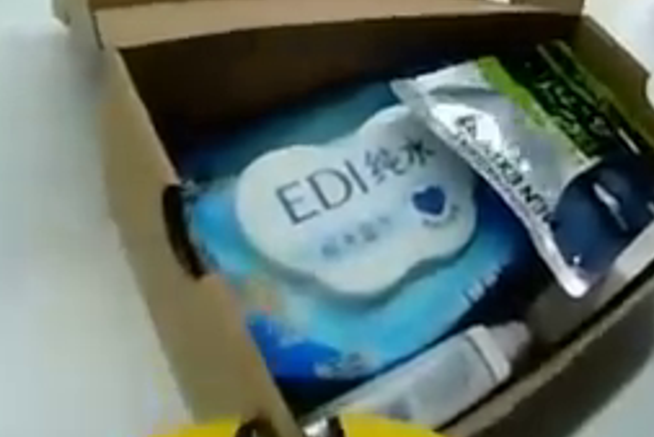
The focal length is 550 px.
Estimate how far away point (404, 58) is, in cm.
25.6
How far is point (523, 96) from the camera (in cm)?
25.5
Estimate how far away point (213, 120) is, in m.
0.226
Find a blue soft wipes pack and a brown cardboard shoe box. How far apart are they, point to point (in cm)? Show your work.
Blue soft wipes pack: at (355, 239), depth ≈ 21.4 cm
Brown cardboard shoe box: at (210, 37), depth ≈ 19.3 cm
Offset in the image plane ≈ 9.3 cm
Depth offset = 21.4 − 19.3 = 2.1 cm
Distance = √(offset in the image plane² + depth offset²) = √(9.3² + 2.1²) = 9.5 cm
